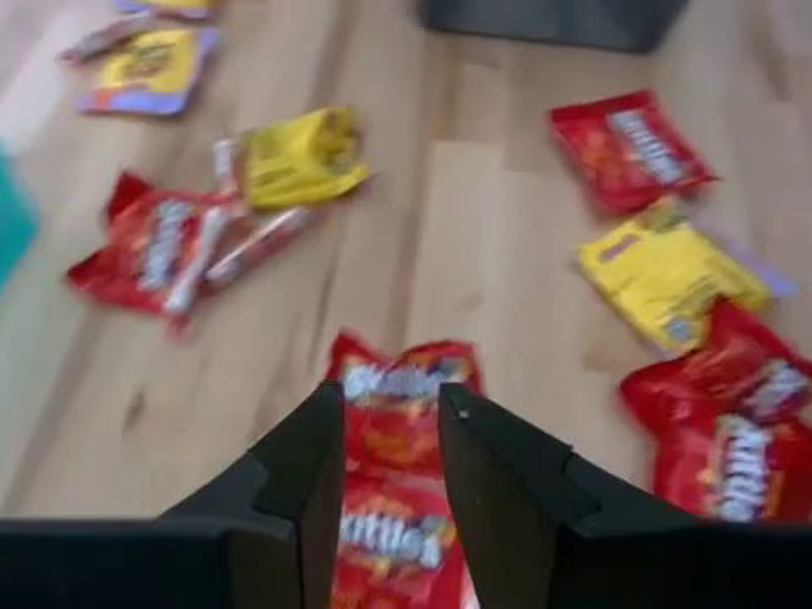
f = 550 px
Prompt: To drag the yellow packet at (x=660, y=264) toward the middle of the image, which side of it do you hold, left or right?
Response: left

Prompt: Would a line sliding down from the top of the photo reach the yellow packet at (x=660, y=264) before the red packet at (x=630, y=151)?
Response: no

